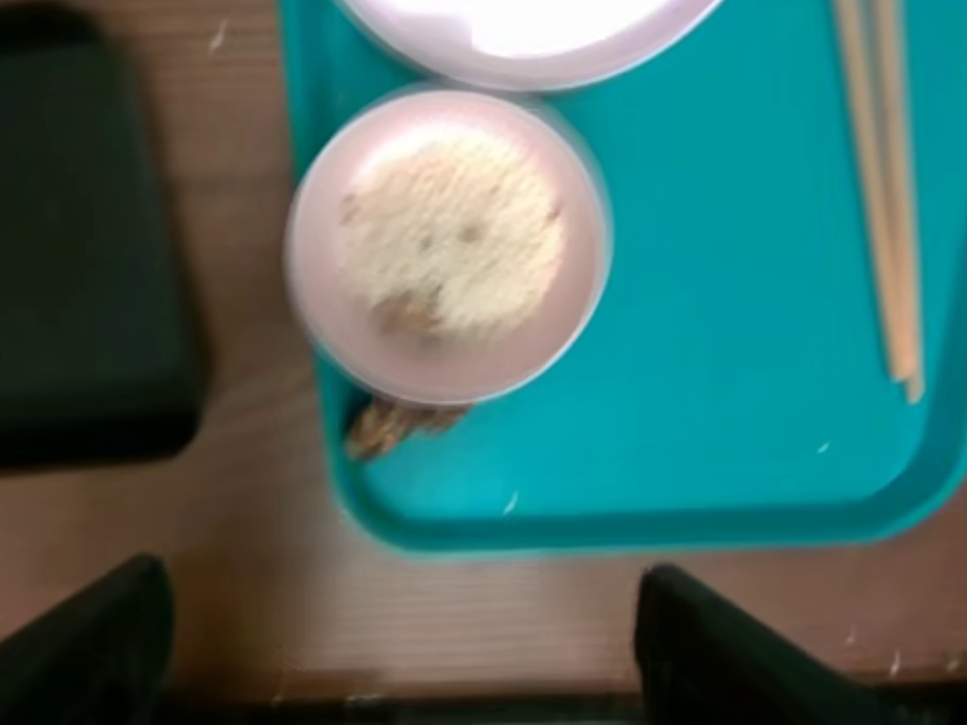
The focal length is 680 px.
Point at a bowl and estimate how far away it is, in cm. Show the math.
Location: (416, 370)
Endpoints: (287, 247), (610, 247)
Size in the image = 610 − 287 = 323 px
Actual size ≈ 12.3 cm
Depth = focal length × actual size / size in the image = 680 × 12.3 / 323 = 25.9 cm
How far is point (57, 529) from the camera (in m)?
0.356
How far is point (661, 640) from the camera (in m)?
0.087
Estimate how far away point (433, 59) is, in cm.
25.6
